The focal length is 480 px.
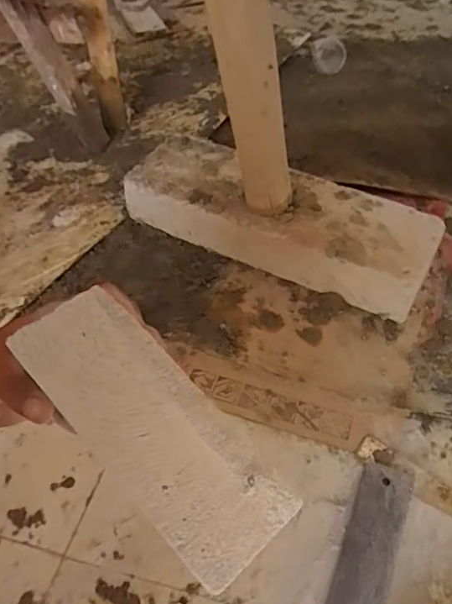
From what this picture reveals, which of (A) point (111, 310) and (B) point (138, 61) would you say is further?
(B) point (138, 61)

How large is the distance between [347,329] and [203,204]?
348 millimetres

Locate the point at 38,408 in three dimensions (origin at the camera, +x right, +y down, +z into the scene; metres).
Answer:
(-0.122, 0.071, 0.322)

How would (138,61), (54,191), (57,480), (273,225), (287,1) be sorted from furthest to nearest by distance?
(287,1) > (138,61) > (54,191) > (273,225) > (57,480)

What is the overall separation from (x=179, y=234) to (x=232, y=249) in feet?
0.389

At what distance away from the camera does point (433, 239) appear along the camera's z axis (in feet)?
2.694

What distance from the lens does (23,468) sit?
2.271 ft

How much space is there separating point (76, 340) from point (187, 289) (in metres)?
0.587

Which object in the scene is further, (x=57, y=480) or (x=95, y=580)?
(x=57, y=480)

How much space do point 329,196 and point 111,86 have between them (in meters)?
0.590

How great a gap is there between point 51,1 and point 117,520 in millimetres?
966

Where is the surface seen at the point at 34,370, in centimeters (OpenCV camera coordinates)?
(-12.0, 4.5, 31.3)

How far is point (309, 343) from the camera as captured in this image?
81.1 centimetres

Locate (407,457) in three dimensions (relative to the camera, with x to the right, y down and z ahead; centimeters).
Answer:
(26.3, 22.5, 66.3)

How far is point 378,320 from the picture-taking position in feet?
2.734

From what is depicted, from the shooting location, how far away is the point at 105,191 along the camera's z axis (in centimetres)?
110.6

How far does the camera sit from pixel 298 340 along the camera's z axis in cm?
81.4

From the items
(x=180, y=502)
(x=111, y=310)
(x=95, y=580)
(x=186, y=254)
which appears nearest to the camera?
(x=180, y=502)

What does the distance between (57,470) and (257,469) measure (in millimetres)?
494

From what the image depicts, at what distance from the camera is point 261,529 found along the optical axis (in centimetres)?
27.3

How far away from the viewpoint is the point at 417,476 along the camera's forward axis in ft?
2.113

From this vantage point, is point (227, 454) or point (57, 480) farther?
point (57, 480)

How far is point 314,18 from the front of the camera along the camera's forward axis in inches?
64.23
